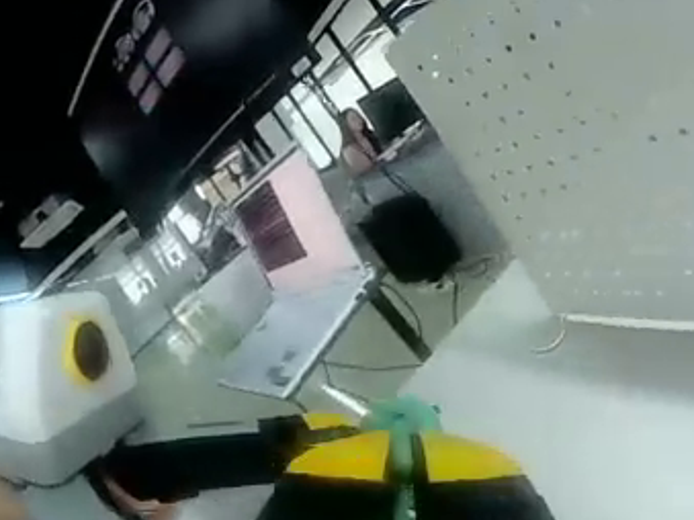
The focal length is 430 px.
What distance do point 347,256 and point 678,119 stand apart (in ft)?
1.805

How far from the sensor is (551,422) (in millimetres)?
365

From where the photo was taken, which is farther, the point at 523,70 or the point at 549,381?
the point at 549,381

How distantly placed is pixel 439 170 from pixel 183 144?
2043 millimetres

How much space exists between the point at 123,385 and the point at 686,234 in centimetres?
38.1

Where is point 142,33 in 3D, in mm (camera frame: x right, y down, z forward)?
(-353, -362, 591)

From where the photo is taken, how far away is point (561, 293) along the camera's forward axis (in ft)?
1.460

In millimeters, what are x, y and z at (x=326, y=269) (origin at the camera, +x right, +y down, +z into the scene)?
(-36, 17, 770)

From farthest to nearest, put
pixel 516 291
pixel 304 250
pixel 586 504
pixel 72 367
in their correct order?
pixel 304 250 → pixel 516 291 → pixel 586 504 → pixel 72 367

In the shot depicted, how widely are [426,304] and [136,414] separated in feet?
8.450

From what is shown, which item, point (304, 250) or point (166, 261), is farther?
point (166, 261)

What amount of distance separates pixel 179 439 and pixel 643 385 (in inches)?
14.62

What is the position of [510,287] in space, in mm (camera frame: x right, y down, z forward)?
(243, 44, 614)

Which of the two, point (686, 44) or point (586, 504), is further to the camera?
point (586, 504)

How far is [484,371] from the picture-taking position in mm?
504

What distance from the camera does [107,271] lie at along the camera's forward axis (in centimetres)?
550.0

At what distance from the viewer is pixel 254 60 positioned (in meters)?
0.528

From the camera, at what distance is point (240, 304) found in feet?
13.500

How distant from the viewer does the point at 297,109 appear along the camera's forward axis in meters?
6.204

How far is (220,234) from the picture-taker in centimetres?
500.7

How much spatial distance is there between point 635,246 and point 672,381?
0.425 ft

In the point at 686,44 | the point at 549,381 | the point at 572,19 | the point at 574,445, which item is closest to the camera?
the point at 686,44

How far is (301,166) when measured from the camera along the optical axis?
696mm
